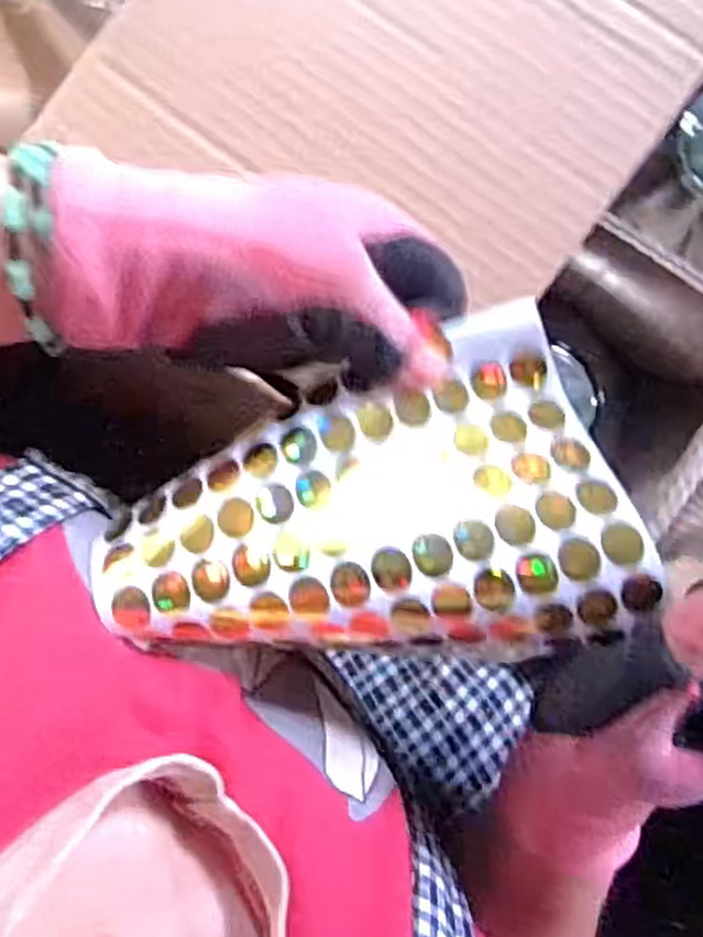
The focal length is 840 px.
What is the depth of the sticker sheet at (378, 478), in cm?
25.9
